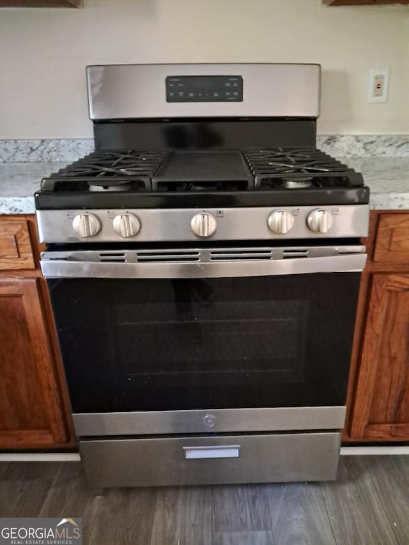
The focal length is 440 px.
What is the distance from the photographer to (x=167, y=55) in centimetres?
142

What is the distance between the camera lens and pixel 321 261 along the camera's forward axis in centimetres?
98

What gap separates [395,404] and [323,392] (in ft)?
0.89

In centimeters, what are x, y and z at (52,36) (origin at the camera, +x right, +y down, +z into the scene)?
(-49, -75, 141)

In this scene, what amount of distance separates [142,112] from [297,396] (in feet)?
3.14

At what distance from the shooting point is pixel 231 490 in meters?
1.28

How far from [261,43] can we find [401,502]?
4.73ft

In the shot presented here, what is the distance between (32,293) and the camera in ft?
3.69

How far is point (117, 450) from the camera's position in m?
1.20

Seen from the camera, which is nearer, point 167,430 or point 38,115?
point 167,430

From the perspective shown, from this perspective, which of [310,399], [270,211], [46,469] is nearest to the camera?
[270,211]

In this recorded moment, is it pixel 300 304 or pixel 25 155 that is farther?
pixel 25 155

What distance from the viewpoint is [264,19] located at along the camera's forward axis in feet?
4.58

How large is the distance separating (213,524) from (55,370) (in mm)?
599

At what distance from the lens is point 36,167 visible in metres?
1.42

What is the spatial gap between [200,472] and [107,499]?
0.28m

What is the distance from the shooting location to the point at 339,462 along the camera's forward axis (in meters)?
1.35

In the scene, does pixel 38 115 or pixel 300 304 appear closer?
pixel 300 304

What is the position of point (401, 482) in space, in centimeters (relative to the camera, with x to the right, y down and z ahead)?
(58, 62, 129)

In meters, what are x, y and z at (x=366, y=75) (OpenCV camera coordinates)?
(0.53, -0.65, 1.45)

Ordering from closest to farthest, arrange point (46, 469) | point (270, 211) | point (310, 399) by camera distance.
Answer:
point (270, 211), point (310, 399), point (46, 469)

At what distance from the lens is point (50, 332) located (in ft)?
3.88

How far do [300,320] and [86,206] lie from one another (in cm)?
56
